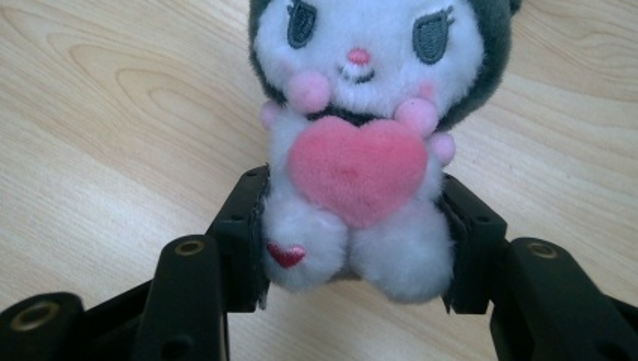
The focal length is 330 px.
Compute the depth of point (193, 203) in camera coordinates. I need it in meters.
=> Maybe 0.175 meters.
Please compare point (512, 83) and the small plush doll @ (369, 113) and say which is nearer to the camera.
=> The small plush doll @ (369, 113), by the look of it.
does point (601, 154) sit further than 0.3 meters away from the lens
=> no
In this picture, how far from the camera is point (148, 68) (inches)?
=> That's 7.1 inches.
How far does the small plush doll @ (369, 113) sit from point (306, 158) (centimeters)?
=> It comes to 1.7 centimeters.
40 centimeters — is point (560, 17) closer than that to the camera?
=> yes
